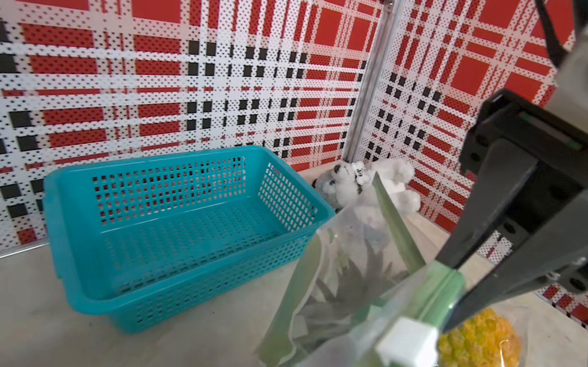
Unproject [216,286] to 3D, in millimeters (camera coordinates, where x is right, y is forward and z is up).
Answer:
(-106, 420, -137)

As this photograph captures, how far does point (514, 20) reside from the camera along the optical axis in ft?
1.871

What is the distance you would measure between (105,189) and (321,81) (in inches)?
20.25

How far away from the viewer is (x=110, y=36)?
0.442m

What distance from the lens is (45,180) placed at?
0.437m

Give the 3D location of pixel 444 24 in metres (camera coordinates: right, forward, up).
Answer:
(0.373, 0.675, 0.366)

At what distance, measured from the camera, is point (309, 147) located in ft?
2.757

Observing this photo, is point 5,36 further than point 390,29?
No

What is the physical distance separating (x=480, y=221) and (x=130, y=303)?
1.064ft

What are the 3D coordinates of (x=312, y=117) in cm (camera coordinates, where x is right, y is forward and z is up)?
(5.6, 79.4, 17.0)

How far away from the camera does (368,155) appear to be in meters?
0.927

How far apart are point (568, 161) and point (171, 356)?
1.412 ft

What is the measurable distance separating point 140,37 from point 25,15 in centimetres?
11.9

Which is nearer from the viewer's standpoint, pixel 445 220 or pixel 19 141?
pixel 19 141

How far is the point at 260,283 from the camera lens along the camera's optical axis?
0.482 meters

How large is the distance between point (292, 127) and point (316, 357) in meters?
0.709

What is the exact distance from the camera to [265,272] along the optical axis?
49.2 centimetres

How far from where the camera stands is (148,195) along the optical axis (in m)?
0.540

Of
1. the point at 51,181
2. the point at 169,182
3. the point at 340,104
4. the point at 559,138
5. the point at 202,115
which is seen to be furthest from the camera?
the point at 340,104

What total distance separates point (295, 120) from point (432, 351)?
717 mm

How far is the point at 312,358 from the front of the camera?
0.083 m

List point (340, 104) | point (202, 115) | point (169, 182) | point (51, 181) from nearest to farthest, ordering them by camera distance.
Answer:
point (51, 181), point (169, 182), point (202, 115), point (340, 104)

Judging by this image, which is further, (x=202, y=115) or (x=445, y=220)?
(x=445, y=220)
